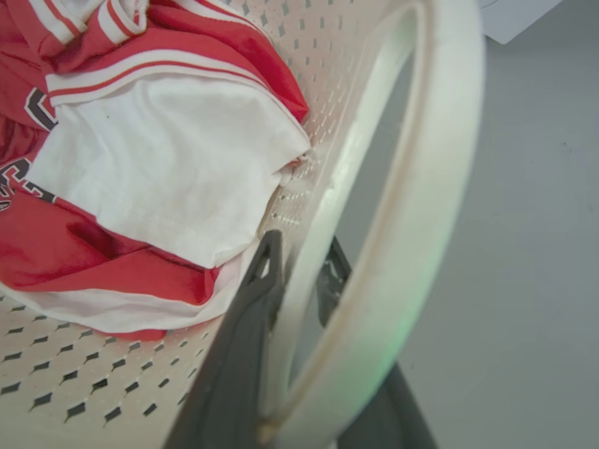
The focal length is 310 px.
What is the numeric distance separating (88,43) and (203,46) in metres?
0.072

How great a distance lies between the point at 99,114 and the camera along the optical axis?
0.191m

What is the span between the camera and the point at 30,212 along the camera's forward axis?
18.1cm

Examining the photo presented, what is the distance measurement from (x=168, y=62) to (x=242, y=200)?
100 mm

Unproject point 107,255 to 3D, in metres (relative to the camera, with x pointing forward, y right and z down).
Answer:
(0.200, -0.127, 0.021)

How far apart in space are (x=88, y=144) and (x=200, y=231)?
0.087 meters

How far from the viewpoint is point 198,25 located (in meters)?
0.204

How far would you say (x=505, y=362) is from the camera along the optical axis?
281 mm

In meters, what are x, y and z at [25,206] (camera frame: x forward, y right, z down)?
(0.181, -0.167, -0.011)

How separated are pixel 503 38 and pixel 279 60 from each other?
1.334 ft

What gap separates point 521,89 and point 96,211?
1.840 ft

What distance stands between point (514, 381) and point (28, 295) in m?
0.389

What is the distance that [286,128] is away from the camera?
20.3 cm

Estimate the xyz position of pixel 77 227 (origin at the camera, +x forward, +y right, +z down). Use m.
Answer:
(0.190, -0.140, 0.002)

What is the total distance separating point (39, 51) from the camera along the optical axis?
18.0 centimetres

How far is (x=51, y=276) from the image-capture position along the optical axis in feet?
0.608

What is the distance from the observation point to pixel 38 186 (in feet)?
0.587

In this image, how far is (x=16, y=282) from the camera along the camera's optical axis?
7.01 inches
